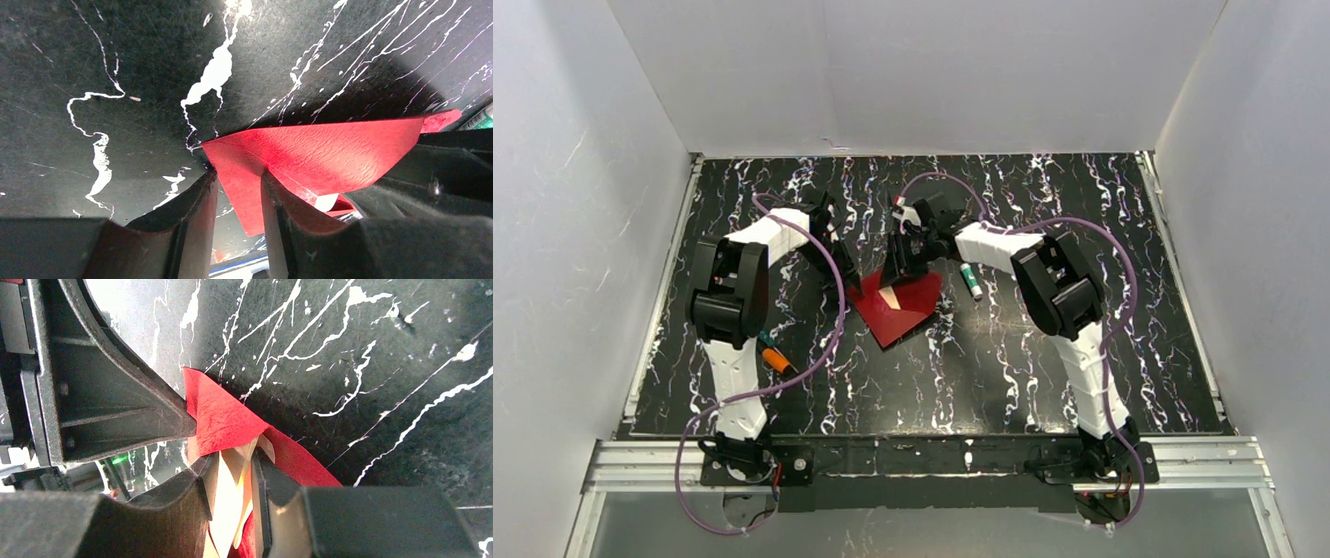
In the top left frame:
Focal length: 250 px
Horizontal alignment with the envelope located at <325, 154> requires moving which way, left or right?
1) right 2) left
1
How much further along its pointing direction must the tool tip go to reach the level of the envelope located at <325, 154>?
1.1 centimeters
